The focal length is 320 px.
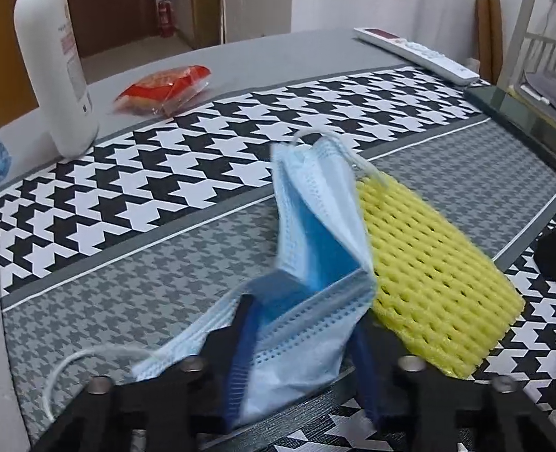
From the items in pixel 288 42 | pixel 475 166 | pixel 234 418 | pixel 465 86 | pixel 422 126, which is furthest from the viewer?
pixel 288 42

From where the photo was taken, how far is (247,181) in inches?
7.61

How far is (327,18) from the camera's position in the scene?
1.140 m

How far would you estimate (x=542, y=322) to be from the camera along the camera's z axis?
12.3cm

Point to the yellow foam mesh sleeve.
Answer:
(433, 274)

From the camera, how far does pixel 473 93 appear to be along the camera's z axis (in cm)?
27.2

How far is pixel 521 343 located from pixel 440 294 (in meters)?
0.057

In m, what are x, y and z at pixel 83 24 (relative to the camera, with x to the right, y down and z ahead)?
(-2.118, -2.101, 2.418)

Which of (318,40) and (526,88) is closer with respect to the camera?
(318,40)

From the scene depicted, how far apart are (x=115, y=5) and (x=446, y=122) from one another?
12.079ft

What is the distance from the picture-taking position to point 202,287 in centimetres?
14.6

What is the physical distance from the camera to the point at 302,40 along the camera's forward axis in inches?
15.04

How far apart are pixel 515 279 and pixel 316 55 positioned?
1.065ft

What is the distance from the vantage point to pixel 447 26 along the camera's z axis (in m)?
1.415

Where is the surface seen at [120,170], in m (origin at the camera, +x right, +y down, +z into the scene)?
(-0.112, -0.038, 0.204)

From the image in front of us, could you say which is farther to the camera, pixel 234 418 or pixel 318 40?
pixel 318 40

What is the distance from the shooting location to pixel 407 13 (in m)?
1.262

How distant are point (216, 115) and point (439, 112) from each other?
203mm
